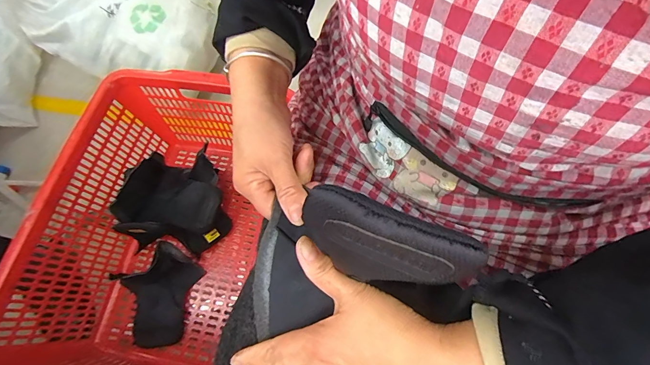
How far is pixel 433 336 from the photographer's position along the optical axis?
20.1 cm

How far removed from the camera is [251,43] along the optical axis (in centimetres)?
28.7

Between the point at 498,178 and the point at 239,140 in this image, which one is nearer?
the point at 498,178

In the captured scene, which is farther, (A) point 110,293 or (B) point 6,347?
(A) point 110,293

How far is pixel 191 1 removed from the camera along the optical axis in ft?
3.129

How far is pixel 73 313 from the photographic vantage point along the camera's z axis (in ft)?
2.094

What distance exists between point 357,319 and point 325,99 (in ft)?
0.725

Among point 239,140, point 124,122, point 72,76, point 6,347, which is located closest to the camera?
point 239,140

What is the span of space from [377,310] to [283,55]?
0.241m

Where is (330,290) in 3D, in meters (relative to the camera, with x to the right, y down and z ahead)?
(0.004, 0.080, 0.241)

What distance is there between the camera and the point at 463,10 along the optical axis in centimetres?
13.6

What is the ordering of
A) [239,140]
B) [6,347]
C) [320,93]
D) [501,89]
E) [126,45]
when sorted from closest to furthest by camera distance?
1. [501,89]
2. [239,140]
3. [320,93]
4. [6,347]
5. [126,45]

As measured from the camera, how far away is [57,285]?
601 mm

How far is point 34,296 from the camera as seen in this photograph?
0.560 metres

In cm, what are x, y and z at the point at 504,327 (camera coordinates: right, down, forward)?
(10.2, 8.2, 18.5)

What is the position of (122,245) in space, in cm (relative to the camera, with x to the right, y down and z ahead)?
(-45.6, 14.2, 73.4)

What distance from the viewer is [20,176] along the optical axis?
114.6cm

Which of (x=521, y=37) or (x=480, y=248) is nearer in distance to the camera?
(x=521, y=37)

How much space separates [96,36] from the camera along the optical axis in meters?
1.009

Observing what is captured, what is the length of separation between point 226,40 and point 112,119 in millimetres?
508

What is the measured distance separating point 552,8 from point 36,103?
1.626m

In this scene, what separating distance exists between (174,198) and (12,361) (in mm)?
357

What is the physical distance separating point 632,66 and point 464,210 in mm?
177
